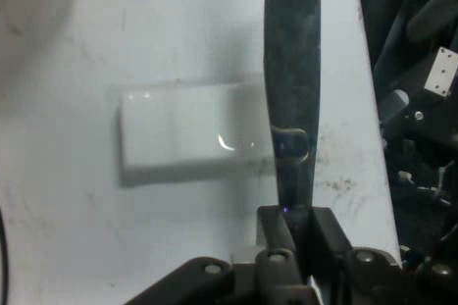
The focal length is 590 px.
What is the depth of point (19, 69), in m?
0.249
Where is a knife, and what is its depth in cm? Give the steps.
Location: (292, 56)
Endpoints: (264, 52), (319, 53)
Span in pixels = √((319 - 264)² + (53 - 52)²) = 55 px
Physical span ≈ 1.7 cm
Depth = focal length · physical span / span in pixels = 590 · 1.7 / 55 = 18.2 cm
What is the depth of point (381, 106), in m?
0.538
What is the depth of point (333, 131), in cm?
24.7
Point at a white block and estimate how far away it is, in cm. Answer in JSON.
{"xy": [187, 138], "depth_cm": 23.1}
